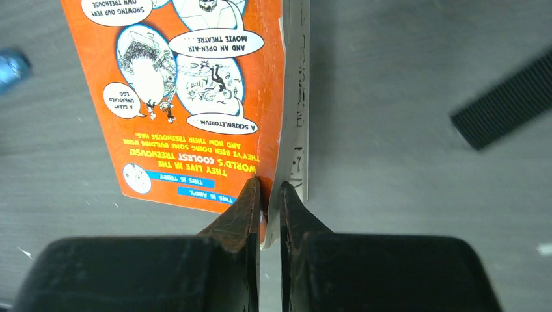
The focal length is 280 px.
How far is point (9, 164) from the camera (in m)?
0.270
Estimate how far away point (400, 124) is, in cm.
14.8
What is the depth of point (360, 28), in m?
0.135
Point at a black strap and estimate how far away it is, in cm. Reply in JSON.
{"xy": [508, 97], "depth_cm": 12.9}
